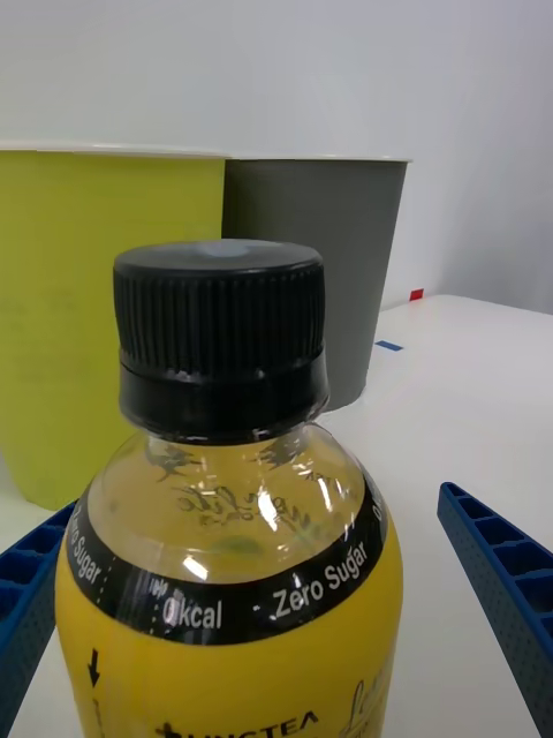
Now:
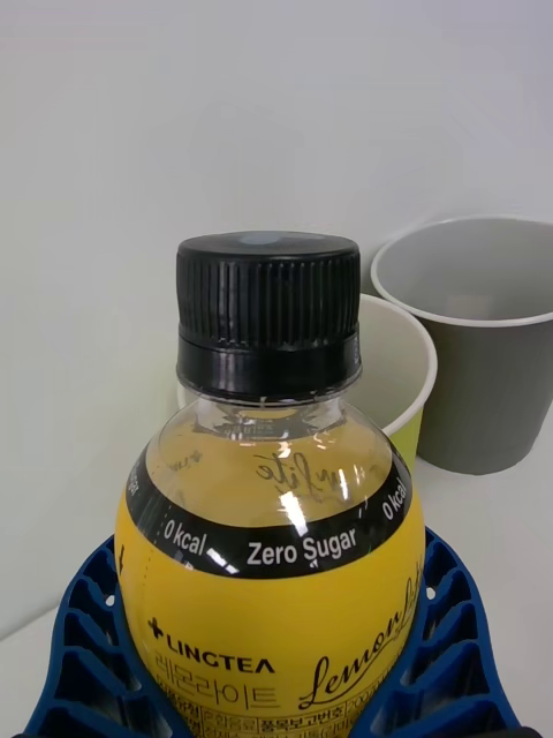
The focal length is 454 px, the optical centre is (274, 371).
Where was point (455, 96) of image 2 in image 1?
[284, 39]
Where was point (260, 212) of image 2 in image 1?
[64, 38]
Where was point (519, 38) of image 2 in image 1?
[337, 20]
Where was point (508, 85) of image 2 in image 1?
[331, 58]
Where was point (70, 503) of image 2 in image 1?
out of view
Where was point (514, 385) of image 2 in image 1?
[335, 268]
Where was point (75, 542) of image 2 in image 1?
out of view
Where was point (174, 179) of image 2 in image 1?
out of view
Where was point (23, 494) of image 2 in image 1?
out of view
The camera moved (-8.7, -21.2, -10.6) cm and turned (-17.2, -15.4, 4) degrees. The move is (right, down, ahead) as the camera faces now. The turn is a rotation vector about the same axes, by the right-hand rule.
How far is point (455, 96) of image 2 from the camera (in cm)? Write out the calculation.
In image 1: (284, 39)
Lens distortion: small
Corrected for the turn = (284, 39) rotated by (17.2, 15.4, -4) degrees = (398, -270)
Disparity in y = -270 − 96 = -366 px
Pixels from centre = -270 − 371 = -641 px
Depth = (focal length × move down − pixels from centre × move ahead) ÷ disparity = (454 × (-21.2) − (-641) × (-10.6)) ÷ (-366) = (-9624.8 − 6794.6) ÷ (-366) = -16419.4 ÷ (-366) = 44.9 cm
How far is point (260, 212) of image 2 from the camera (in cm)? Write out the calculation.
In image 1: (64, 38)
Lens distortion: small
Corrected for the turn = (64, 38) rotated by (17.2, 15.4, -4) degrees = (126, -164)
Disparity in y = -164 − 212 = -376 px
Pixels from centre = -164 − 371 = -535 px
Depth = (focal length × move down − pixels from centre × move ahead) ÷ disparity = (454 × (-21.2) − (-535) × (-10.6)) ÷ (-376) = (-9624.8 − 5671) ÷ (-376) = -15295.8 ÷ (-376) = 40.7 cm
